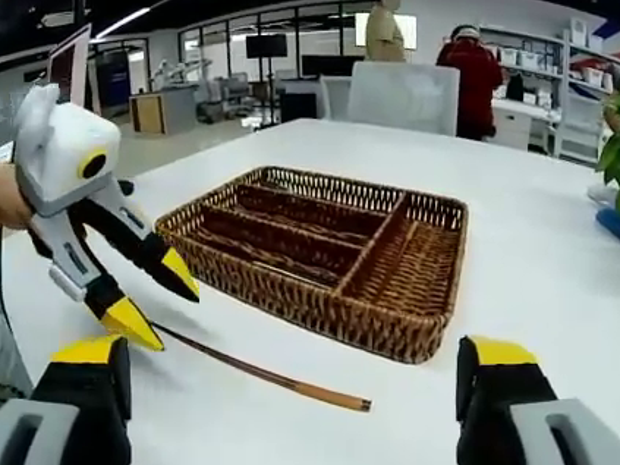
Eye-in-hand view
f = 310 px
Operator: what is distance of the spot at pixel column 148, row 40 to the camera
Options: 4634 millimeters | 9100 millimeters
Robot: 4634 millimeters
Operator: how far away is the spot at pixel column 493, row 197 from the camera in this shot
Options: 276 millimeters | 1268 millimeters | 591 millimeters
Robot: 591 millimeters
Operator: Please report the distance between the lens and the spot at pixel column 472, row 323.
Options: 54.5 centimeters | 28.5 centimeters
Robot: 28.5 centimeters
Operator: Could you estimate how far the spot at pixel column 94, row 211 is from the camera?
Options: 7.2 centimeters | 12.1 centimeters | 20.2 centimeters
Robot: 20.2 centimeters
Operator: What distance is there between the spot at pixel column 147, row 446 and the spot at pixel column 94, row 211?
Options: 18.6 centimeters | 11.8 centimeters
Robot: 18.6 centimeters
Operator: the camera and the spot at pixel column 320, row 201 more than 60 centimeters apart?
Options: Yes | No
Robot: No
